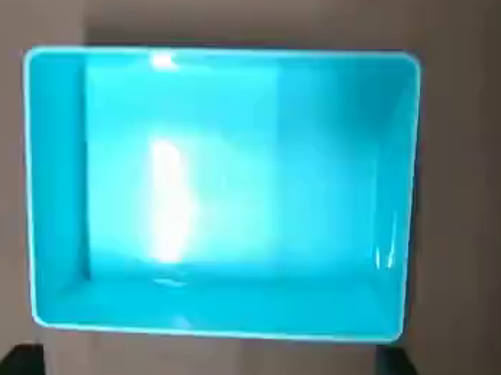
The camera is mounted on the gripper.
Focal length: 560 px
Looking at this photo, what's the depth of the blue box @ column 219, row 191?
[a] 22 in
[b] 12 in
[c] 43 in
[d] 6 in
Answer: [a] 22 in
